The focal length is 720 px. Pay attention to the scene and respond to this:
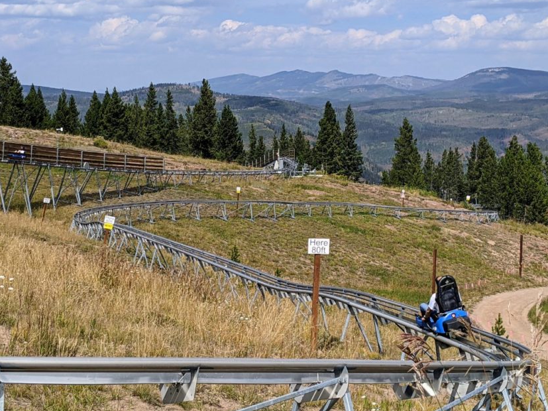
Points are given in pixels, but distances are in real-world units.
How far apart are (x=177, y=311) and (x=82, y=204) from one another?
1313 inches

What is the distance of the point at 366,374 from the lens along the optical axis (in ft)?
17.4

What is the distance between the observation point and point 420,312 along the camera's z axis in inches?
435

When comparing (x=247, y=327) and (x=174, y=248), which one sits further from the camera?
(x=174, y=248)

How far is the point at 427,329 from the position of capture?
30.0 feet

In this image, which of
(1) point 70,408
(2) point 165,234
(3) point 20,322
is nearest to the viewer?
(1) point 70,408

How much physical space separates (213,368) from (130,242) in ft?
77.1

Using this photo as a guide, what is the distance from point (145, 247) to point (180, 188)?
25452mm

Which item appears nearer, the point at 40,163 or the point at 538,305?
the point at 538,305

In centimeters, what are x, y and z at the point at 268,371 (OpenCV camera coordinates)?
(-4, 112, 485)

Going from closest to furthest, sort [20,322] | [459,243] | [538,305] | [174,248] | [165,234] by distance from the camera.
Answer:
1. [538,305]
2. [20,322]
3. [174,248]
4. [165,234]
5. [459,243]

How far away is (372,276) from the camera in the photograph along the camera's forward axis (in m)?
38.1

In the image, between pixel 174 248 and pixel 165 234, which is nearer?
pixel 174 248

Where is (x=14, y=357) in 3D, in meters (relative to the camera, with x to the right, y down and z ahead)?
(-1.51, 0.89, 4.14)

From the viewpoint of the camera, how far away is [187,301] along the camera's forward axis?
35.3 feet

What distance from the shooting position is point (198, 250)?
18816 mm

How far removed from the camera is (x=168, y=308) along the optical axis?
10174 mm

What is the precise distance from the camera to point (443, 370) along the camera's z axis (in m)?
5.72

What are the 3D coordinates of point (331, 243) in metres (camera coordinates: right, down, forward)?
(3.36, 2.22, 41.95)

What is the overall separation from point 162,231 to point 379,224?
744 inches

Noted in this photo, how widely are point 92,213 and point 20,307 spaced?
83.3 ft

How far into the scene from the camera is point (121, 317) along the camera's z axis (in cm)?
889

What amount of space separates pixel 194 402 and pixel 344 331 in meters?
5.43
